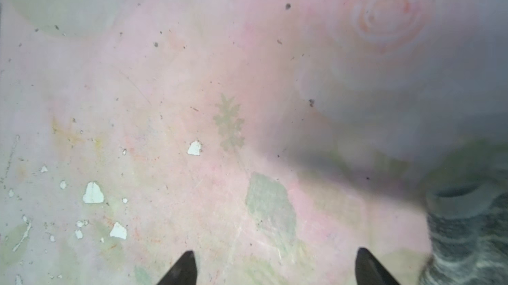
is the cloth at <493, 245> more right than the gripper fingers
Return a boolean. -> true
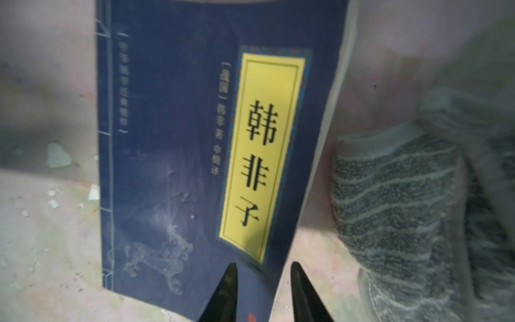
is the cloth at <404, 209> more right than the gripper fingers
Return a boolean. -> true
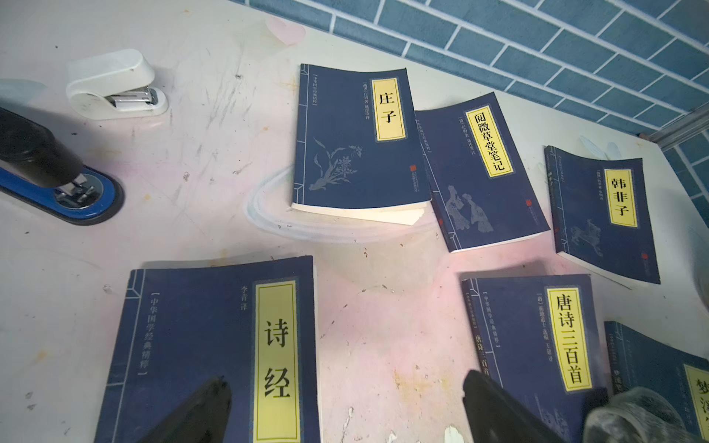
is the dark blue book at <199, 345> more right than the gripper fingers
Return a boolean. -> false
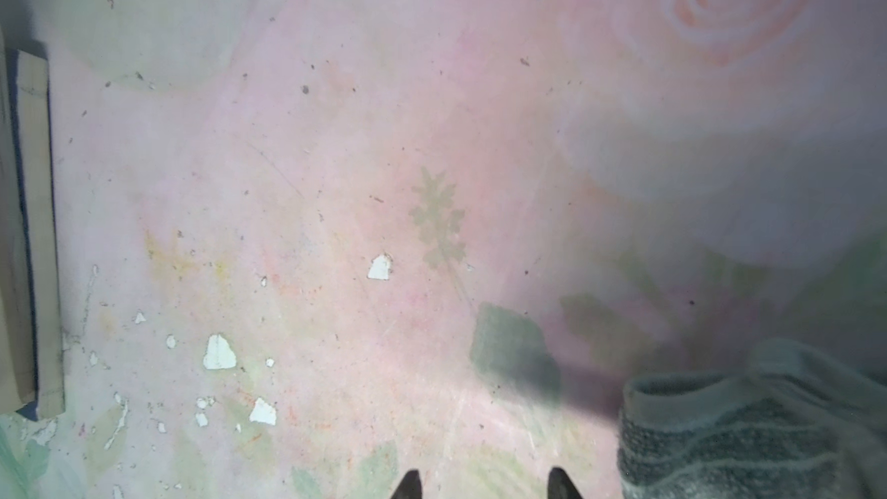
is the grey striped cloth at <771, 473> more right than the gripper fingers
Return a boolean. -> true
